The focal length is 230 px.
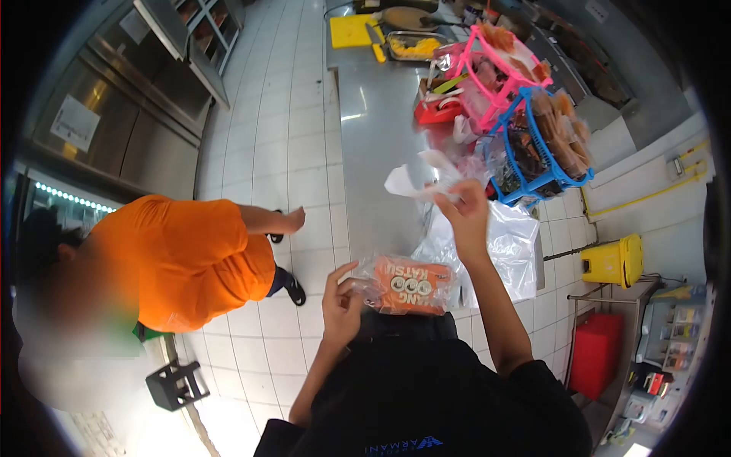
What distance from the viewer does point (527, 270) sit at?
63.6 cm

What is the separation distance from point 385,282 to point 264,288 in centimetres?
48.5

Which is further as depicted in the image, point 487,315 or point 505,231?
point 505,231

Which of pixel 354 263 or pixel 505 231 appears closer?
pixel 354 263

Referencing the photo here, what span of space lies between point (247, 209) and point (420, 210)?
0.485 meters

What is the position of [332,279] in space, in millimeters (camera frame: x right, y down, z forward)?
(-53, 74, 366)

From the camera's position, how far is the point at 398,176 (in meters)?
0.449

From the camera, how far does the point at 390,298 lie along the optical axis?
46.6cm

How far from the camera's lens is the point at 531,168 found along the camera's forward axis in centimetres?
51.2

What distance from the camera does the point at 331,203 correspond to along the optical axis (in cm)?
162.0

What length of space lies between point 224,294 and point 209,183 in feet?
5.145

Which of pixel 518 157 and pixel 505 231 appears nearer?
pixel 518 157

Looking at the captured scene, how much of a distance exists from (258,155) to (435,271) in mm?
1721

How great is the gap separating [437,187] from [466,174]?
0.381 metres

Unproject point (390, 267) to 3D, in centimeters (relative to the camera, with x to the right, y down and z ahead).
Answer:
(5.5, 7.4, 50.6)

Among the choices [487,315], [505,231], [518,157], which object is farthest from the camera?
[505,231]

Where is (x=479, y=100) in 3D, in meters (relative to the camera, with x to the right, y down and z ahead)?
(0.425, -0.498, 0.693)

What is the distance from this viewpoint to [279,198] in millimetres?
1633

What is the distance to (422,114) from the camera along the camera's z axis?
72.0cm

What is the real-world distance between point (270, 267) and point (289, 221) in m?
0.215

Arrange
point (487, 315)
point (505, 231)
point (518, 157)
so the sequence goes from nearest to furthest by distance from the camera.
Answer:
1. point (487, 315)
2. point (518, 157)
3. point (505, 231)

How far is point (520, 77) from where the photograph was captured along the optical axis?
0.416 meters

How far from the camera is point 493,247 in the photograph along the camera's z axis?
2.150 feet
